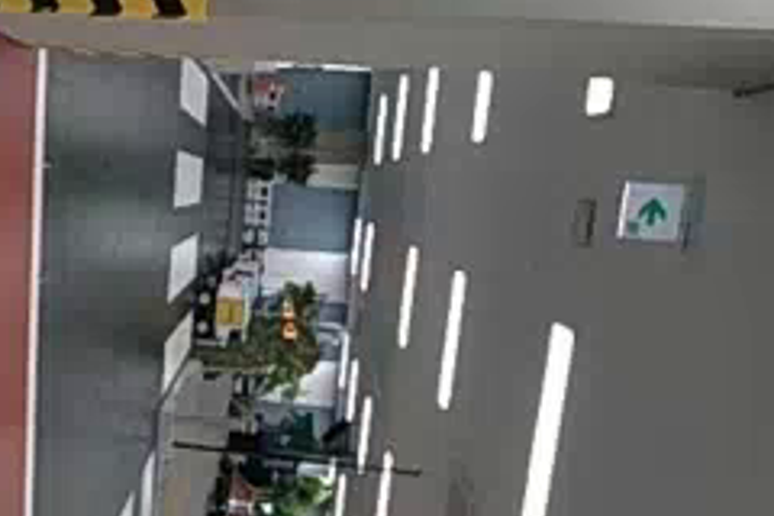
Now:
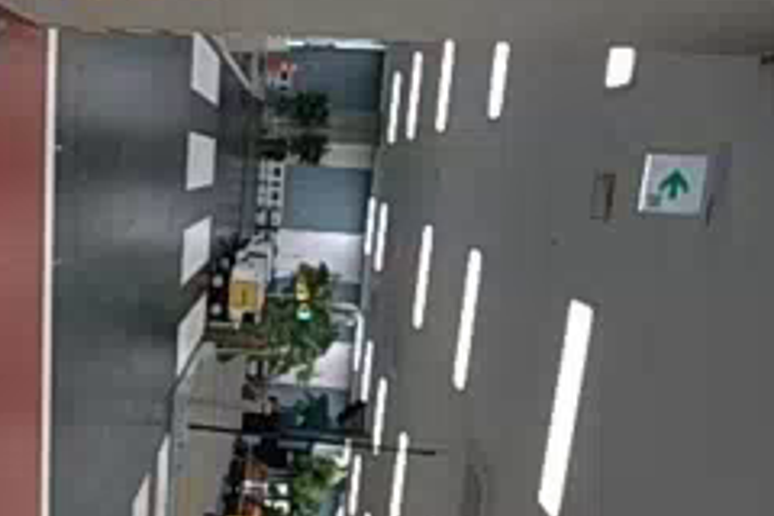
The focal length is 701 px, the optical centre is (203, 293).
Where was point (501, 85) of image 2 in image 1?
[485, 110]
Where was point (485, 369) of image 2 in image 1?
[469, 388]
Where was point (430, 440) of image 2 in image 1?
[415, 460]
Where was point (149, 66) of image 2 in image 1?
[138, 88]
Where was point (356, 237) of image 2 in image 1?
[342, 256]
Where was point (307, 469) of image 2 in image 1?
[293, 488]
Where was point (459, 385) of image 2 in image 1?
[443, 404]
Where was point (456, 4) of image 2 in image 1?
[443, 36]
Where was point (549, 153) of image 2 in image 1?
[532, 177]
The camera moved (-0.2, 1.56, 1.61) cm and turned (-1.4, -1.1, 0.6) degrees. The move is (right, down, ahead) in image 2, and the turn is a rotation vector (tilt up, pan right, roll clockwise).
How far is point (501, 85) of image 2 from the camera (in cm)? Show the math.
Same point in image 1: (485, 110)
Lens distortion: small
Without the rotation = (485, 110) rotated by (1.4, 1.1, -0.6) degrees = (501, 87)
Parallax in y = 87 - 85 = 2 px, too small to triangulate
Depth ≈ 583.2 cm
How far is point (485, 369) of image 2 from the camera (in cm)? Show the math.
Same point in image 1: (469, 388)
Lens distortion: small
Without the rotation = (469, 388) rotated by (1.4, 1.1, -0.6) degrees = (485, 368)
Parallax in y = 368 - 369 = -1 px, too small to triangulate
Depth ≈ 567.1 cm
